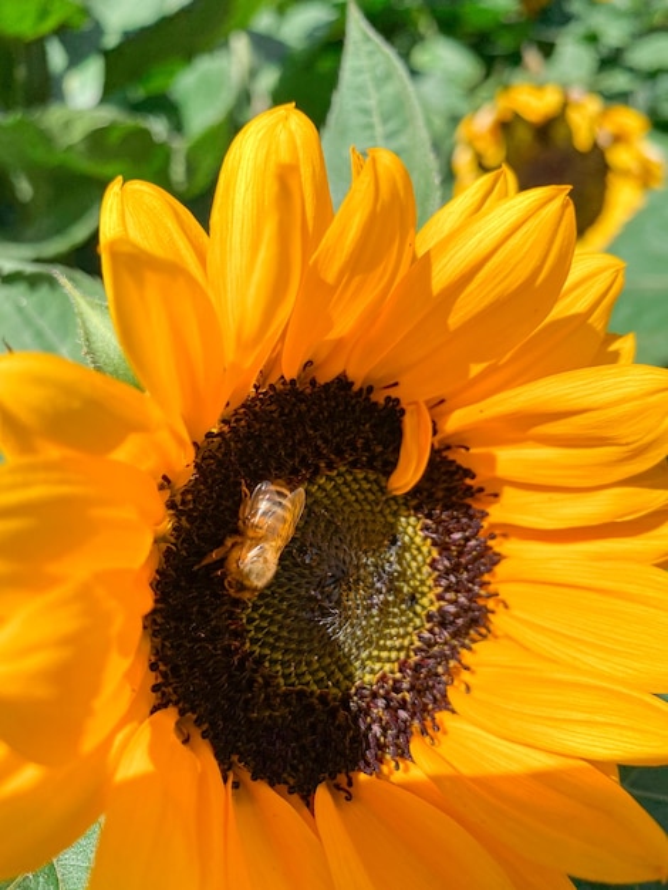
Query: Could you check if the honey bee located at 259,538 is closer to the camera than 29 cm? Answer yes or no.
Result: yes
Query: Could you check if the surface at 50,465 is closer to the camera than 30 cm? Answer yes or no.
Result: yes
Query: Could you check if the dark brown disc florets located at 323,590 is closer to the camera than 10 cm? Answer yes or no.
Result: no
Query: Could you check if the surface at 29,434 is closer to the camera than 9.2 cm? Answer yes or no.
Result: no
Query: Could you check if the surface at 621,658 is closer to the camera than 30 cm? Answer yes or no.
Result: yes
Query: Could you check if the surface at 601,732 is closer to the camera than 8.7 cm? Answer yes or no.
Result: no
